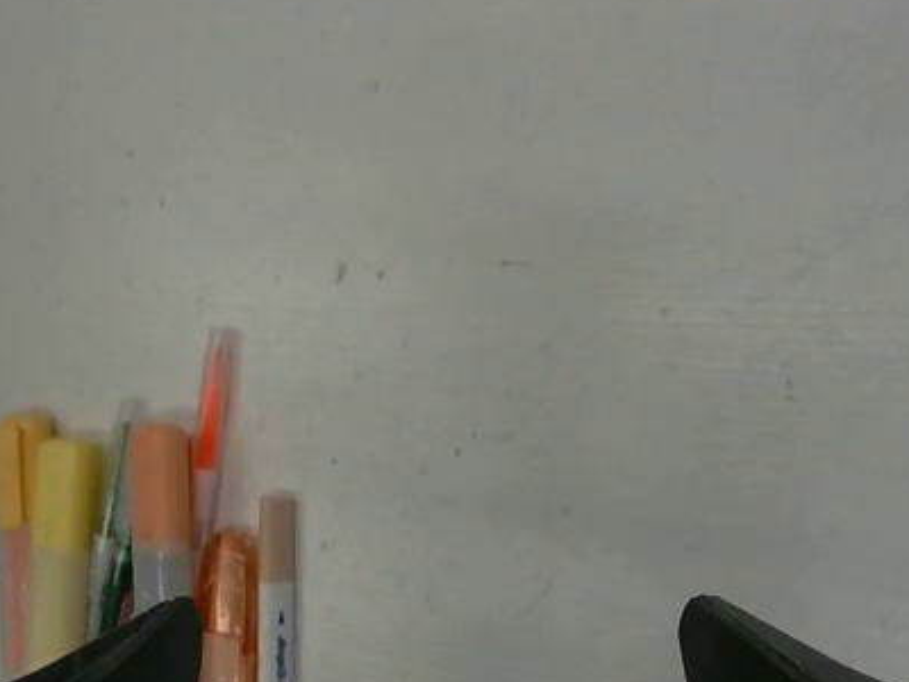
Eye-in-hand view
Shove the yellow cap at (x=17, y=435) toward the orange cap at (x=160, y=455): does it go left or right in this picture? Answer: Right.
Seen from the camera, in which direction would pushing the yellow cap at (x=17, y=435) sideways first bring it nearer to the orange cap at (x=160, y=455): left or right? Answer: Right.
